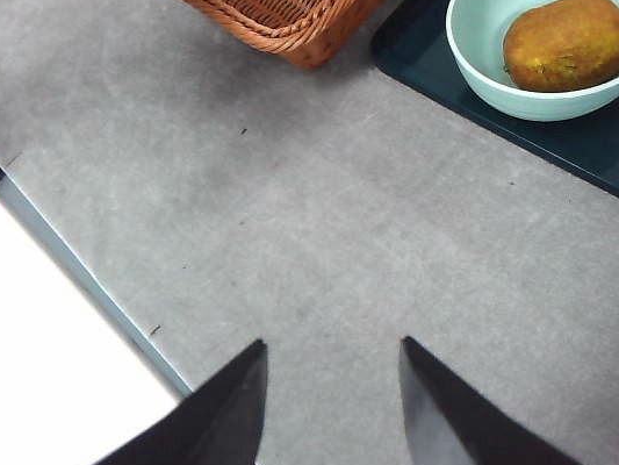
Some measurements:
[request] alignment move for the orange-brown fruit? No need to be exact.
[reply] right 0.13 m, up 0.06 m
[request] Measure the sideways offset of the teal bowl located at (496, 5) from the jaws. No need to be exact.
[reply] right 0.11 m
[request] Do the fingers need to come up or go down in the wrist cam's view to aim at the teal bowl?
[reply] up
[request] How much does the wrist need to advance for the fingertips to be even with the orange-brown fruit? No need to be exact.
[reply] 0.21 m
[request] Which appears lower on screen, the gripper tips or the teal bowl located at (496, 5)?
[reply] the gripper tips
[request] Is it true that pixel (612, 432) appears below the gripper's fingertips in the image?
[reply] yes
